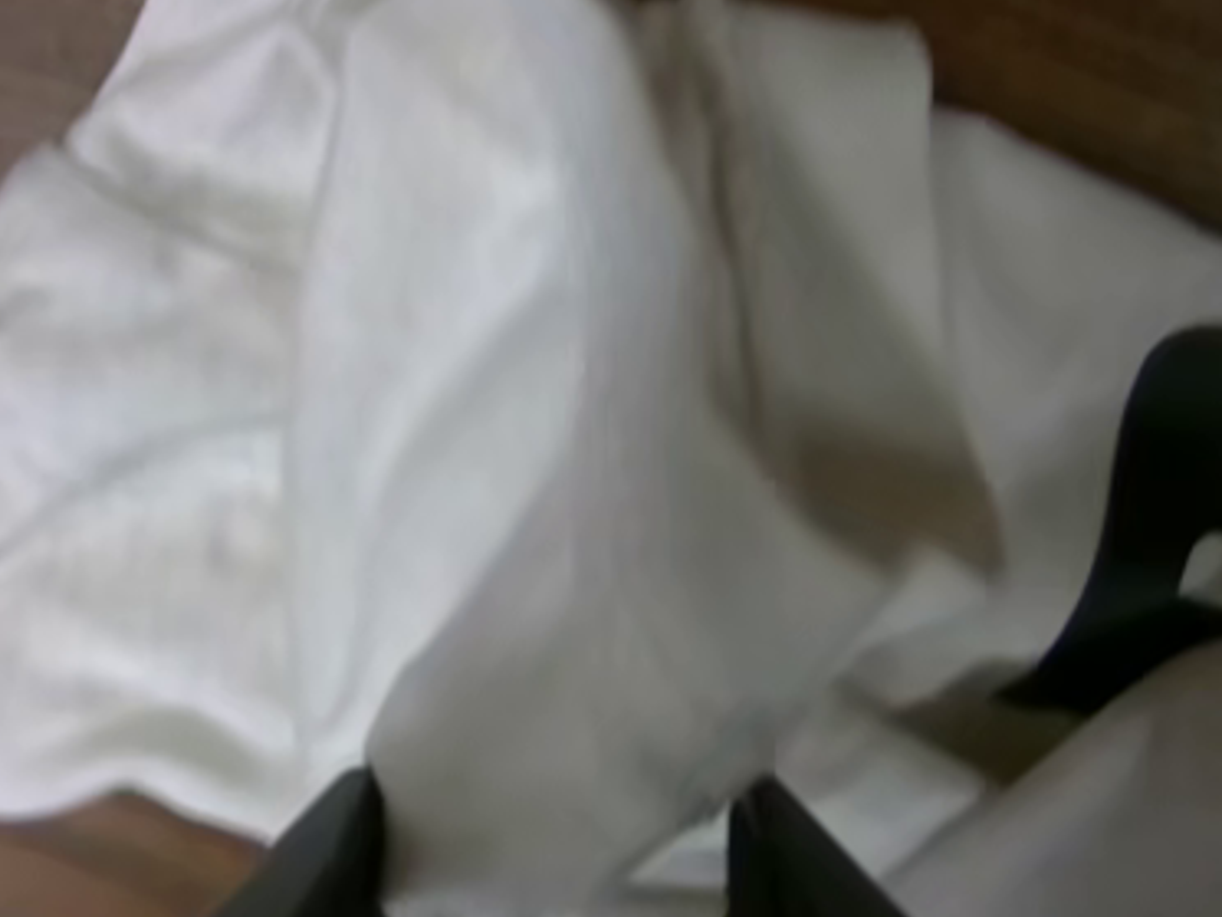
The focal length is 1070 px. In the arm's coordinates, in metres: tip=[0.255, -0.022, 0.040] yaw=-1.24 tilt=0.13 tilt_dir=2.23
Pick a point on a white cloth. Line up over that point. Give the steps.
White cloth: pixel (474, 419)
Where the gripper would land: (608, 511)
Gap right in the picture ≈ -0.013 m
Gap up in the picture ≈ 0.023 m
Picture right, in the arm's axes = (cos(yaw), sin(yaw)) = (cos(-1.24), sin(-1.24)) = (0.325, -0.946)
Picture up, in the arm's axes = (-sin(yaw), cos(yaw)) = (0.946, 0.325)
Move = gap right × picture right + gap up × picture up = -0.013 × (0.325, -0.946) + 0.023 × (0.946, 0.325) = (0.018, 0.020) m
Target = tip + move = (0.255, -0.022) + (0.018, 0.020) = (0.273, -0.002) m
Distance to move = √(0.018² + 0.020²) = 0.027 m
Lined up already (within 0.02 m)? 0.027 ≥ 0.02, so no
